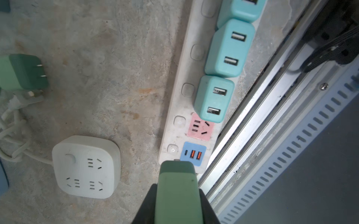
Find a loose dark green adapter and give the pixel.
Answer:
(23, 72)

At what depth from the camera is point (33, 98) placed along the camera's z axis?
18.5cm

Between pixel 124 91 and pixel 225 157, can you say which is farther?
pixel 225 157

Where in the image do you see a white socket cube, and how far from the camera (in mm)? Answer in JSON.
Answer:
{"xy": [86, 166], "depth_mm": 199}

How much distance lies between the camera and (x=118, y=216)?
27.3 centimetres

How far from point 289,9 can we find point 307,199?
1.008 feet

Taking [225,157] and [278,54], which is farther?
[225,157]

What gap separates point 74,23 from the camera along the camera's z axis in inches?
6.64

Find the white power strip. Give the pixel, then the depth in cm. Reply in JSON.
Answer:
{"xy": [186, 64], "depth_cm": 15.3}

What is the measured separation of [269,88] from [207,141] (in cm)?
12.3

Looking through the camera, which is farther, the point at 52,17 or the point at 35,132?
the point at 35,132

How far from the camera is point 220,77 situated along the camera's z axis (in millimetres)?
122

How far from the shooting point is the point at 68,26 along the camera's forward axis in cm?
17.0

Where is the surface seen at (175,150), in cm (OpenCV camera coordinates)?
(0.2, 4.5, 18.7)

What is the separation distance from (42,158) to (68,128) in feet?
0.205

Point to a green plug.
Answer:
(177, 180)

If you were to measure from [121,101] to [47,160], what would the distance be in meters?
0.161

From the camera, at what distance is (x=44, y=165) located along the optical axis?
0.238 m

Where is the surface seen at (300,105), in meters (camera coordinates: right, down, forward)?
(0.193, -0.020, 0.190)

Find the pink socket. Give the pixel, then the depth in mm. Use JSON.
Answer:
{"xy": [201, 127], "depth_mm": 177}

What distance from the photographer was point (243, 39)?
4.21 inches

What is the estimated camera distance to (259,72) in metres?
0.184
